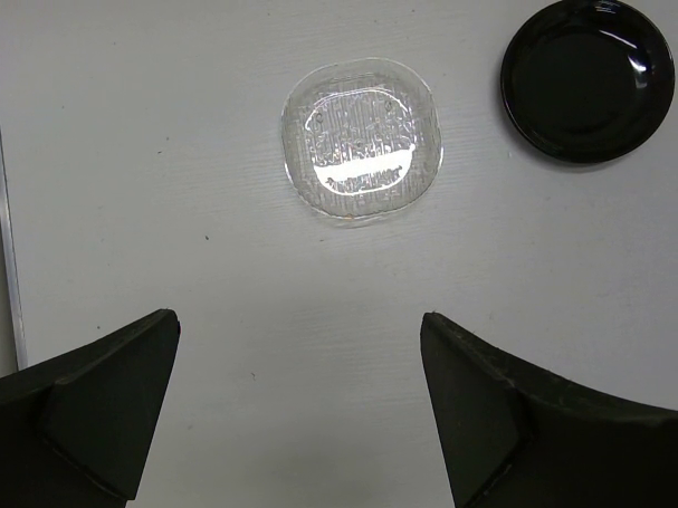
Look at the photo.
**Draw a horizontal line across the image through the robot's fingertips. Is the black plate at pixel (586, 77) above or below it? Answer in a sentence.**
The black plate at pixel (586, 77) appears above the robot's fingertips in the image.

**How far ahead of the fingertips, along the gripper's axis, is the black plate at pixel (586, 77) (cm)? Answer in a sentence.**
The forward distance from the fingertips along the approach axis to the black plate at pixel (586, 77) is 30.8cm.

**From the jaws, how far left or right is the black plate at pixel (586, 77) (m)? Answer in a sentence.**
I need to move sideways to line up with the black plate at pixel (586, 77), and the move is 0.254m to the right.

